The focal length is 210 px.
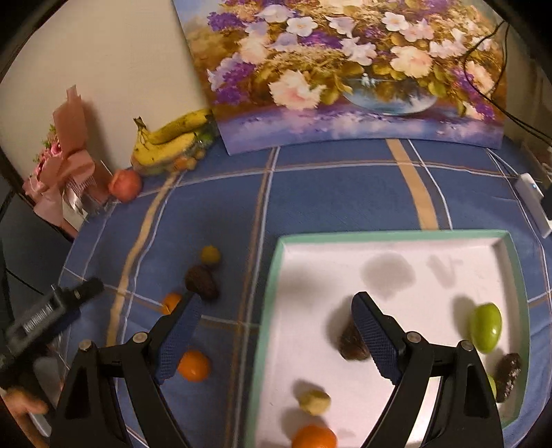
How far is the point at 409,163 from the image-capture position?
25.3 cm

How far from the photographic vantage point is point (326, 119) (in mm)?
299

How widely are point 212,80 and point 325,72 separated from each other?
184 millimetres

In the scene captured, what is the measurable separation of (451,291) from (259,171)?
0.309 meters

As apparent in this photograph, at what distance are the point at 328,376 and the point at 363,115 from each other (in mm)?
356

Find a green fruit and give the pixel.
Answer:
(485, 331)

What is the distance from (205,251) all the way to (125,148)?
0.476 m

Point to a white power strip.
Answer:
[533,203]

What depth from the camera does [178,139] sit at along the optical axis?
1.159 feet

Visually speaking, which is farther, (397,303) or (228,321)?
(228,321)

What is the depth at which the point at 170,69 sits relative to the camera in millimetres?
293

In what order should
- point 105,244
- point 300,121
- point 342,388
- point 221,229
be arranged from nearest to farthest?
point 342,388, point 221,229, point 300,121, point 105,244

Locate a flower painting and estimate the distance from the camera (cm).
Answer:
[345, 69], 23.0 cm

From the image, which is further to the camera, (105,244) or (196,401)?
(105,244)

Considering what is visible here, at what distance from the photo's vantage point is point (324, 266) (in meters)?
0.214

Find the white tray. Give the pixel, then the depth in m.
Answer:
(380, 234), 0.188 m

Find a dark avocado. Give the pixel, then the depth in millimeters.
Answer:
(347, 346), 144 millimeters

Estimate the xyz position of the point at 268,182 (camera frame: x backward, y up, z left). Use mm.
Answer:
(-301, 79, 9)

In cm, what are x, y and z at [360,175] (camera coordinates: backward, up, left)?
(-26.3, 8.3, -11.6)

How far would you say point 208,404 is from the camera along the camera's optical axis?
16.2 centimetres

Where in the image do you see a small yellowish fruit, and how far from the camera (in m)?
[314, 401], 0.130 m

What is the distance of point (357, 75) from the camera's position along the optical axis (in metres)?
0.232

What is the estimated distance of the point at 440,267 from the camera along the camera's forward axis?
0.173m
